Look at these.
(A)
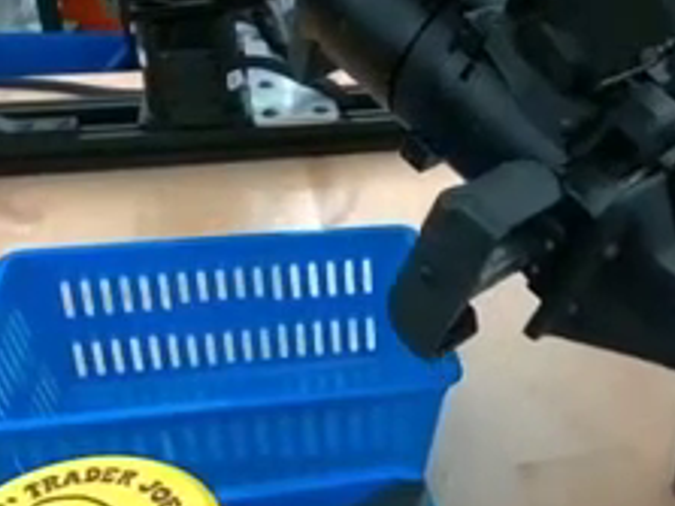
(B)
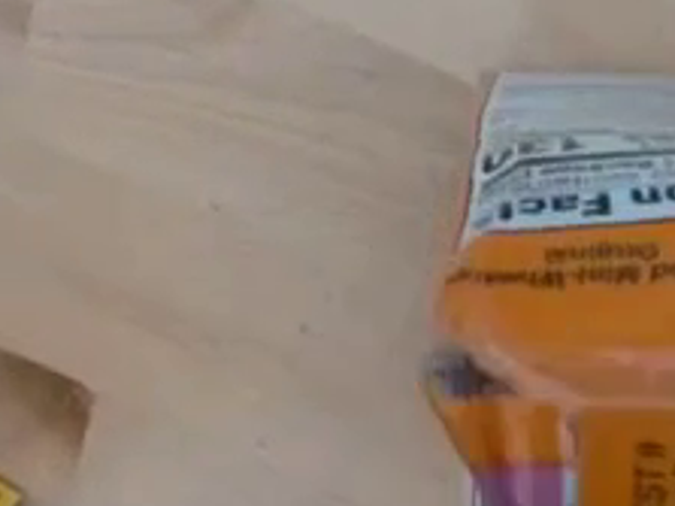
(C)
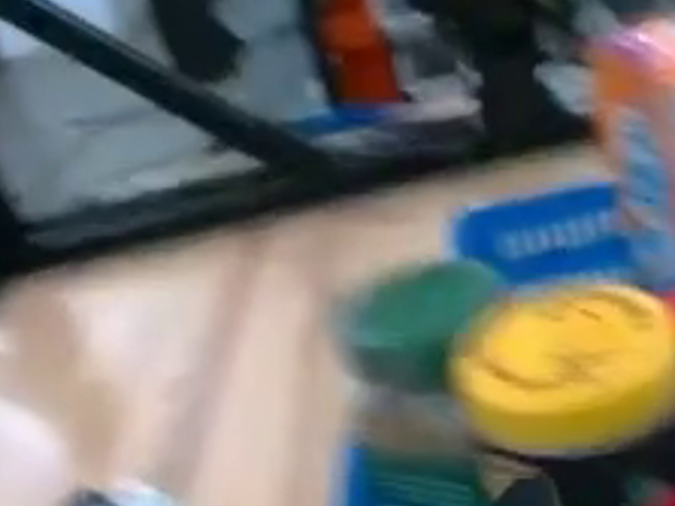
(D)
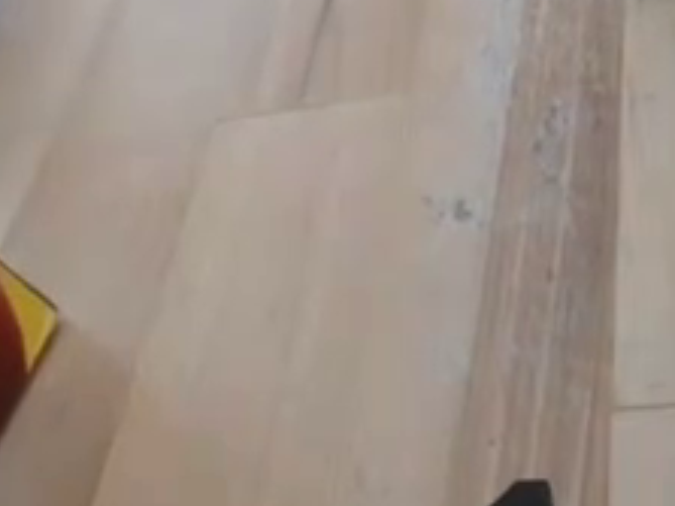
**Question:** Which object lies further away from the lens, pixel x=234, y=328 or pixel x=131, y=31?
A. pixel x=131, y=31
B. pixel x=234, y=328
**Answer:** A.

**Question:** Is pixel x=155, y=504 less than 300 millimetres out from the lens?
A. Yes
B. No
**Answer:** A.

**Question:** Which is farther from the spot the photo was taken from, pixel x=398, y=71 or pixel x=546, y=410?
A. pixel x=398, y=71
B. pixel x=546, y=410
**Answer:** A.

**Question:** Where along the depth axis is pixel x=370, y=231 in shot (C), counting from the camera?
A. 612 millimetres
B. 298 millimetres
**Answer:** A.

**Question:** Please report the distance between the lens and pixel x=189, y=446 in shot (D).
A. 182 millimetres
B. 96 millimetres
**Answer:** A.

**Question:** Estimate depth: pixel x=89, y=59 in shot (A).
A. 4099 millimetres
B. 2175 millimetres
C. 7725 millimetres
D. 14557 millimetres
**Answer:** B.

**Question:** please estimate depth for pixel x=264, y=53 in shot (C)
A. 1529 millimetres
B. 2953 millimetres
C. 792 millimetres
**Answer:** B.

